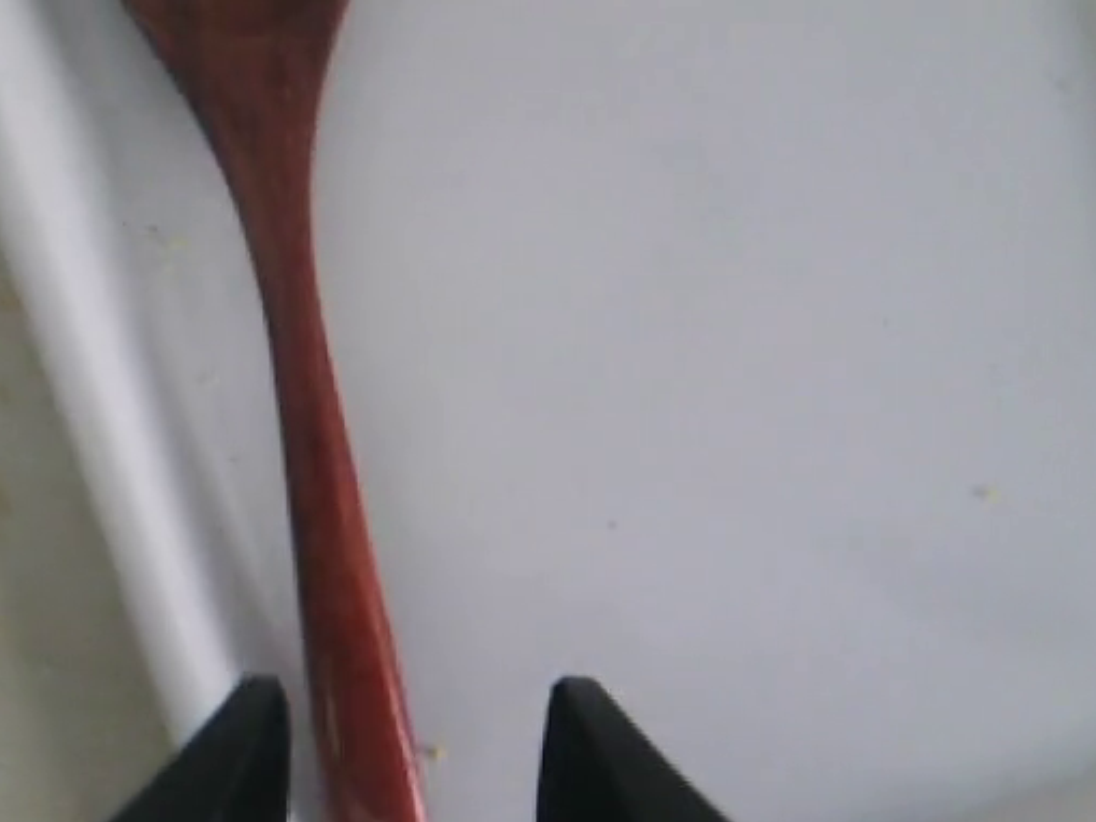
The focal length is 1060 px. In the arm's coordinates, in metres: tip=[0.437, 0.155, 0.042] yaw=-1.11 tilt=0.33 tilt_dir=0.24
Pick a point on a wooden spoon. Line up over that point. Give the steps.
Wooden spoon: pixel (248, 59)
Going straight down, the gripper lands at: (396, 666)
Error right in the picture ≈ -0.024 m
Error up in the picture ≈ 0.090 m
Picture right, in the arm's axes = (cos(yaw), sin(yaw)) = (cos(-1.11), sin(-1.11)) = (0.445, -0.896)
Picture up, in the arm's axes = (-sin(yaw), cos(yaw)) = (0.896, 0.445)
Move = error right × picture right + error up × picture up = -0.024 × (0.445, -0.896) + 0.090 × (0.896, 0.445) = (0.070, 0.062) m
Goal = tip + move = (0.437, 0.155) + (0.070, 0.062) = (0.507, 0.217) m
Length of the move = √(0.070² + 0.062²) = 0.094 m
Lined up already (within 0.02 m)? 0.094 ≥ 0.02, so no
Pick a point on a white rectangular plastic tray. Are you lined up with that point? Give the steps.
White rectangular plastic tray: pixel (726, 300)
Going straight down, the gripper lands at: (396, 666)
Error right in the picture ≈ 0.053 m
Error up in the picture ≈ 0.059 m
Picture right, in the arm's axes = (cos(yaw), sin(yaw)) = (cos(-1.11), sin(-1.11)) = (0.445, -0.896)
Picture up, in the arm's axes = (-sin(yaw), cos(yaw)) = (0.896, 0.445)
Move = error right × picture right + error up × picture up = 0.053 × (0.445, -0.896) + 0.059 × (0.896, 0.445) = (0.076, -0.021) m
Goal = tip + move = (0.437, 0.155) + (0.076, -0.021) = (0.513, 0.134) m
Length of the move = √(0.076² + (-0.021)²) = 0.079 m
Lined up (within 0.02 m)? 0.079 ≥ 0.02, so no
